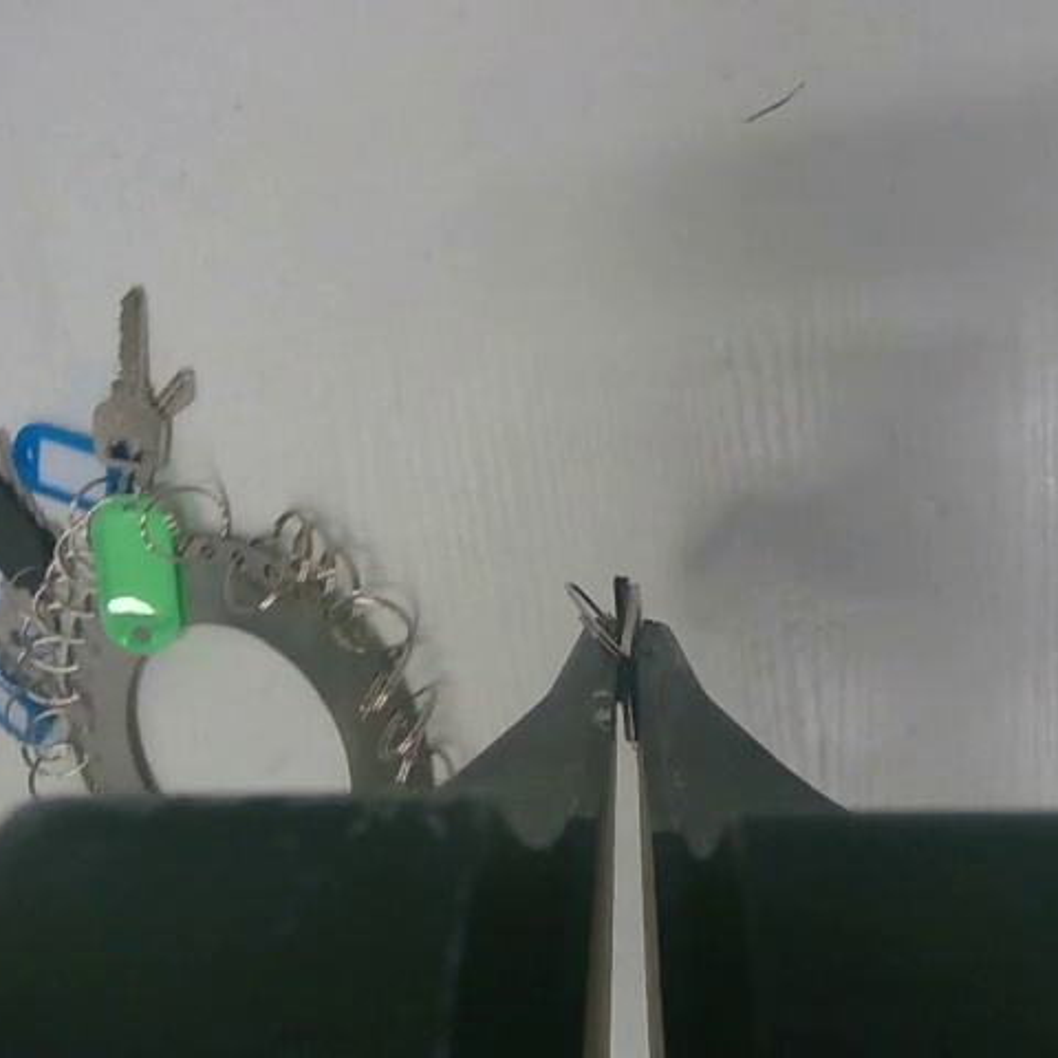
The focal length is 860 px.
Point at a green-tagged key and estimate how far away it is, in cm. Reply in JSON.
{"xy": [142, 600], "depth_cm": 25.1}
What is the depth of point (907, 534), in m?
0.18
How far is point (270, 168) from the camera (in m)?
0.22
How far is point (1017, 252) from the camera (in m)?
0.17
